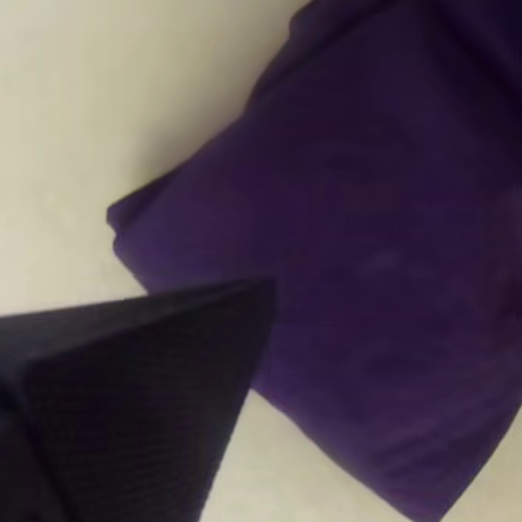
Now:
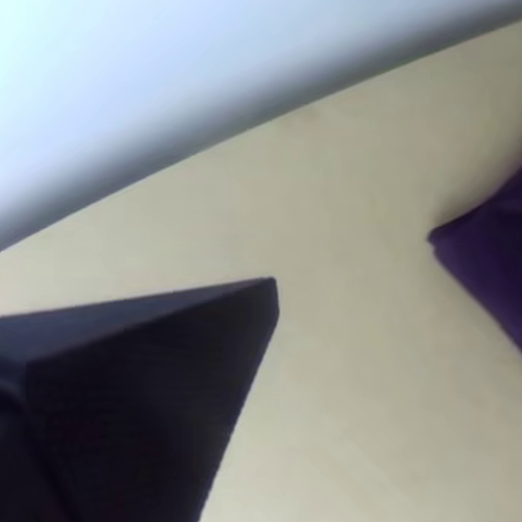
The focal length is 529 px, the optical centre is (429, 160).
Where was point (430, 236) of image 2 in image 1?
[116, 212]
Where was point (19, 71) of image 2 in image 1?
out of view
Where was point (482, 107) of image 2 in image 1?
out of view
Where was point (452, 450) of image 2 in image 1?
out of view
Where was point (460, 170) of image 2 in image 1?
[180, 77]
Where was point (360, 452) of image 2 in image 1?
out of view
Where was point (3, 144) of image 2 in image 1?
out of view
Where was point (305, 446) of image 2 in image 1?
out of view
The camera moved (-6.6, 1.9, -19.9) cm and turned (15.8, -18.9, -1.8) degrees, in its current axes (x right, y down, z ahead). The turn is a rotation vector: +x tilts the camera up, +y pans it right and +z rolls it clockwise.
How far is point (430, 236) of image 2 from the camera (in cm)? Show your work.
Same point in image 1: (116, 212)
Lens distortion: too large to triangulate
Estimated depth: about 41.5 cm
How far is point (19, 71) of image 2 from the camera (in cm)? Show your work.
Same point in image 1: out of view, so can't triangulate
Estimated depth: about 36.3 cm
